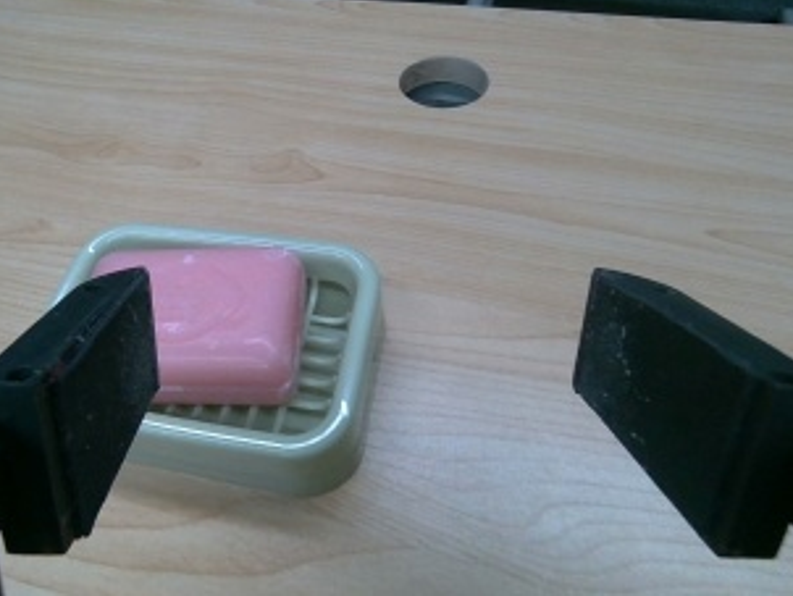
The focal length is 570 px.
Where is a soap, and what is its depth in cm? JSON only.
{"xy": [224, 290], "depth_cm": 19.2}
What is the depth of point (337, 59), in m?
0.35
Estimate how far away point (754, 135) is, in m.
0.28
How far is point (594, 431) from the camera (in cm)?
19.6
